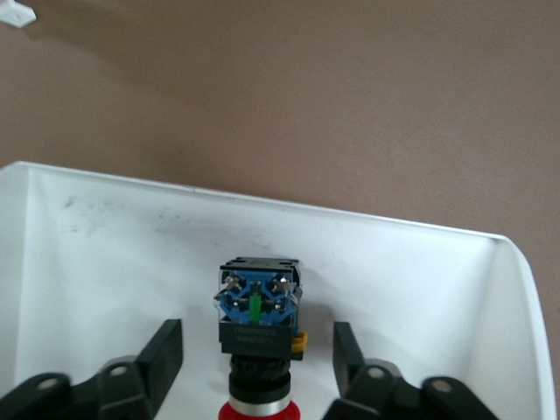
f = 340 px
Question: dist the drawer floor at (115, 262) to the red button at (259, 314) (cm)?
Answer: 9.6cm

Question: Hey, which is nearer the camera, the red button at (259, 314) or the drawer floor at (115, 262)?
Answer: the red button

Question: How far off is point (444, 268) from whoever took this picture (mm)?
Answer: 172mm

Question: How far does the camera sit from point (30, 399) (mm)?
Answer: 97mm

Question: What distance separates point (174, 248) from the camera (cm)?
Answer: 18.8cm

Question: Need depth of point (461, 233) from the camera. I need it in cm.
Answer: 16.9cm

